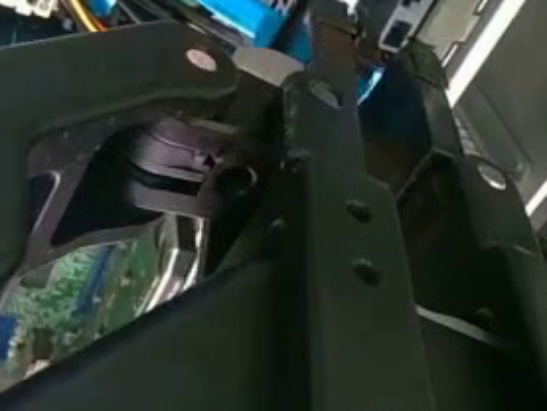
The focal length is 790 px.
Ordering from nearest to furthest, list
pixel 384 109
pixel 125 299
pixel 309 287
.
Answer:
pixel 309 287
pixel 384 109
pixel 125 299

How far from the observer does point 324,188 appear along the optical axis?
91mm

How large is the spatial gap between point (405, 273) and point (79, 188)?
44mm

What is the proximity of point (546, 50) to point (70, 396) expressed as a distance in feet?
0.756

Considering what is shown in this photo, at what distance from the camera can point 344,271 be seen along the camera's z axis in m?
0.081

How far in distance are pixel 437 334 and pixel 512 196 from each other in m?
0.037

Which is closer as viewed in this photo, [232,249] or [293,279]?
[293,279]

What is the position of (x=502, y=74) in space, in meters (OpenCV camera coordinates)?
(0.084, -0.048, 0.281)

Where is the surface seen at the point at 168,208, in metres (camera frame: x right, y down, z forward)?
(-0.014, 0.000, 0.109)

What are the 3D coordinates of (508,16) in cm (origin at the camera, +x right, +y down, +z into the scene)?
(6.1, -4.9, 19.6)

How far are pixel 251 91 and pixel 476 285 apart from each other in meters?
0.041

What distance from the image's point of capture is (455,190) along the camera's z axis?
0.379 feet

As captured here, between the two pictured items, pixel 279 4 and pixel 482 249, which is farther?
pixel 279 4

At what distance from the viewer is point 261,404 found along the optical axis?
0.073 m

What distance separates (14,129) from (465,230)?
6.0cm

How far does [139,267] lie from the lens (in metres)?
0.363

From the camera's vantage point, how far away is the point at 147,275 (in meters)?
0.353

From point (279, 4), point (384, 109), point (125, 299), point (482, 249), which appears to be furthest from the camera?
point (125, 299)

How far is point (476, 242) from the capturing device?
105 millimetres

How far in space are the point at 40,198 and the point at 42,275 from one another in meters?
0.347

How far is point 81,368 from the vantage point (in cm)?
6.9

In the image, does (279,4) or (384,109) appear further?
(279,4)

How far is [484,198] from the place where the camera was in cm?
11.5
